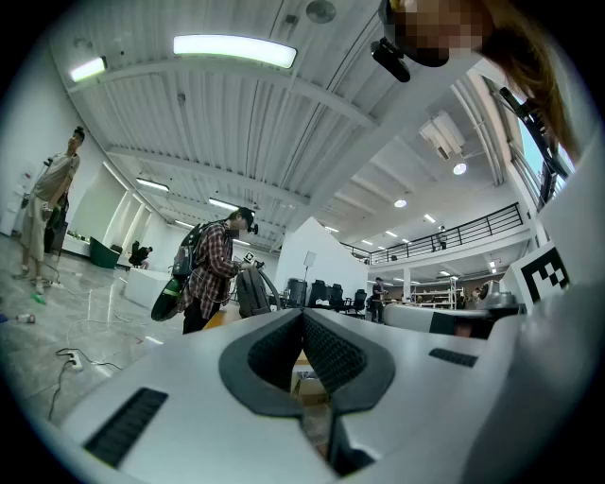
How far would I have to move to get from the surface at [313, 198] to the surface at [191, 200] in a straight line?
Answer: 3.857 metres
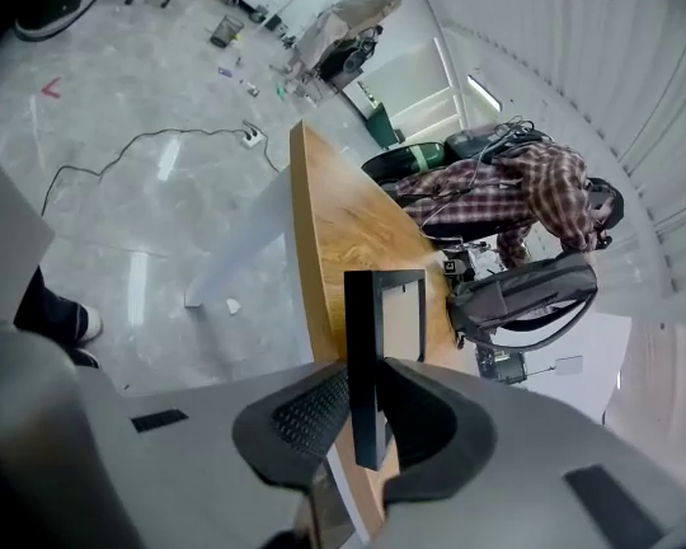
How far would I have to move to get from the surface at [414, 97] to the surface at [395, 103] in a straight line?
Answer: 0.527 metres
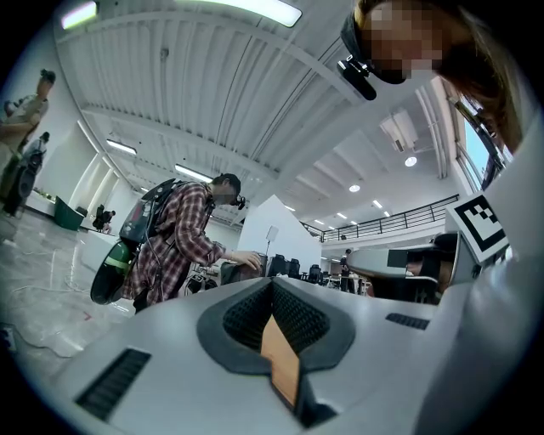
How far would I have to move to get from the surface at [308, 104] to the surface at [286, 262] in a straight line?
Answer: 3.986 metres
